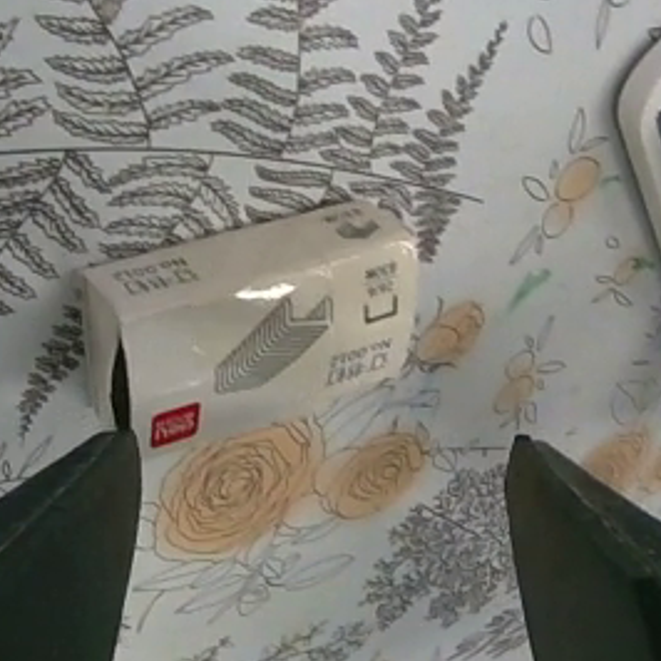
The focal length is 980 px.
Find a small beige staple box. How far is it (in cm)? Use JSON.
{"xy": [227, 334], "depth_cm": 15.4}
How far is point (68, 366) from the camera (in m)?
0.16
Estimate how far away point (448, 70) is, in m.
0.17
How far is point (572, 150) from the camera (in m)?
0.21
